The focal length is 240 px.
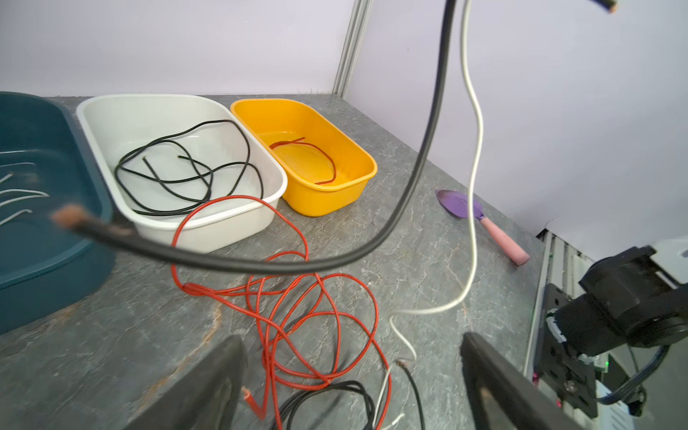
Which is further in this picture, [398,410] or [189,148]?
[189,148]

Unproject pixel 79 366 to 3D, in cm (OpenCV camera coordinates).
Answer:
(-20.0, 10.7, 18.0)

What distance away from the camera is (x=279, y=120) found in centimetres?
47.9

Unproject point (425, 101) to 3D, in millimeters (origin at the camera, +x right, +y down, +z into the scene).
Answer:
(216, -288, 678)

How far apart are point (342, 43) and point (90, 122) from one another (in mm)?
673

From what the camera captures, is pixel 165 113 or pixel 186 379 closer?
pixel 186 379

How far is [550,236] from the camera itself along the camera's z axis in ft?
1.914

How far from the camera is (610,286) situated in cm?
28.7

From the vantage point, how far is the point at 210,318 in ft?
0.751

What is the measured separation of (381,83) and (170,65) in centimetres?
53.5

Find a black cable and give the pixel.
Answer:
(434, 130)

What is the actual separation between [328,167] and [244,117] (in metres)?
0.167

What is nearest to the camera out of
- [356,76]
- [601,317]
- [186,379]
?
[186,379]

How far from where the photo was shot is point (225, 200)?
1.076 ft

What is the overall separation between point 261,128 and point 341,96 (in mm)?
475

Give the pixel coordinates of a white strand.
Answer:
(472, 223)

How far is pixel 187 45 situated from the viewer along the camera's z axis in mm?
482

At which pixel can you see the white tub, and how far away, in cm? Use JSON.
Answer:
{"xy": [230, 227], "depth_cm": 25.5}

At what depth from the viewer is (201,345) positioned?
0.212 meters

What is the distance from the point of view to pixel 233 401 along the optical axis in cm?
8.7
